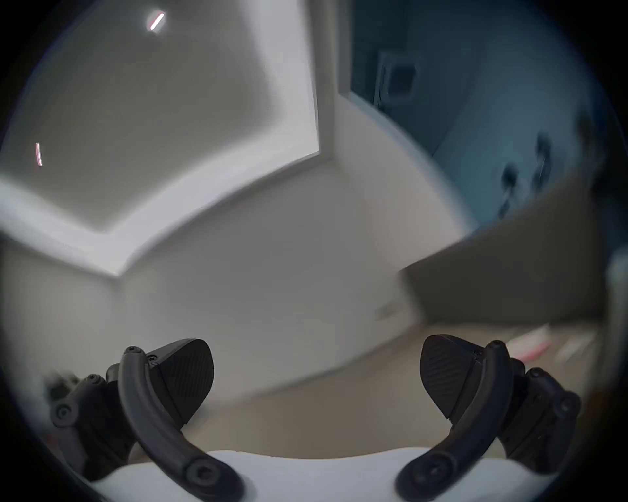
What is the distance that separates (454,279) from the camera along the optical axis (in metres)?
0.737

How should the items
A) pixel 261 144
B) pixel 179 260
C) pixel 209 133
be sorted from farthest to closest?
pixel 179 260 → pixel 261 144 → pixel 209 133

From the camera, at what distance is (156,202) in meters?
1.361

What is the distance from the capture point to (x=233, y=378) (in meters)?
1.251

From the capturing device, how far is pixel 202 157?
1.252m

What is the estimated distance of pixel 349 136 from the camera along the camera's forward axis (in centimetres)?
113.1

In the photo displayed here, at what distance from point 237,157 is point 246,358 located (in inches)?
68.22

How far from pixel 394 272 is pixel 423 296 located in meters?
0.394

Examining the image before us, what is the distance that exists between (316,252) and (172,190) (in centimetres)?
149.9

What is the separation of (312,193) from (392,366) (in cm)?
172.0

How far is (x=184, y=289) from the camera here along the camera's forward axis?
149.8 cm

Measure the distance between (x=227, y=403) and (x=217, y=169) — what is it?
6.878ft

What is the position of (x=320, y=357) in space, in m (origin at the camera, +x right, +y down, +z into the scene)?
(0.055, 0.865, 1.363)

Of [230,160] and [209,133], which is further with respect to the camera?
[230,160]

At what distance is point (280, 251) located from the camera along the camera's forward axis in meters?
1.674

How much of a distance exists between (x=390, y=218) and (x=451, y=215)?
45.2 centimetres

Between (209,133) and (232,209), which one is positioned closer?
(209,133)

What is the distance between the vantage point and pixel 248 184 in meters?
1.784

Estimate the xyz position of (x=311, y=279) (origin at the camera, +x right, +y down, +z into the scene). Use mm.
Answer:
(-20, 240, 1588)

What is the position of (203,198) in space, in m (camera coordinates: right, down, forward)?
(-1.138, -0.545, 1.672)

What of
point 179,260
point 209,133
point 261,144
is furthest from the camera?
point 179,260

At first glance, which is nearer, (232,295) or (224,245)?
(232,295)

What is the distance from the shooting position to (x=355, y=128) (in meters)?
1.037
